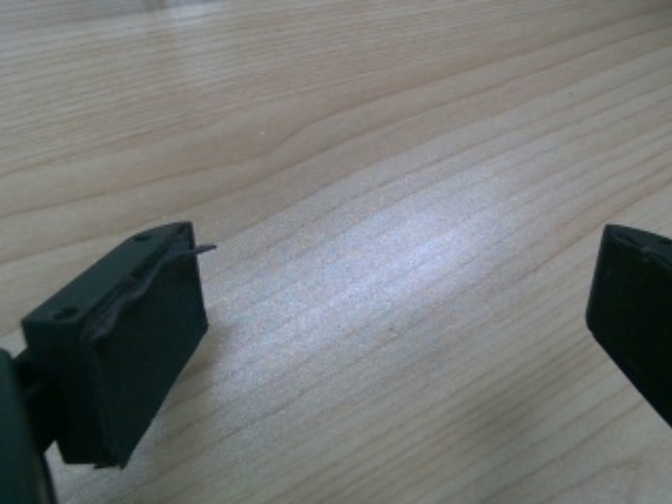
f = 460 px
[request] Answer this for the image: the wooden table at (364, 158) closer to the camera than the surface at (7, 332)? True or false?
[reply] false
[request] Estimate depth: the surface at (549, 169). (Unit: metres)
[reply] 0.152 metres
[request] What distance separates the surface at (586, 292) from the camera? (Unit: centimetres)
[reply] 13.2 centimetres
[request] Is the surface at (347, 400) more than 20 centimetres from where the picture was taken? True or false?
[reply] false
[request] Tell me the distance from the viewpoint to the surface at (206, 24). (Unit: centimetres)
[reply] 16.1 centimetres
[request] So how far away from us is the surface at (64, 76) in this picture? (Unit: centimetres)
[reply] 14.3 centimetres
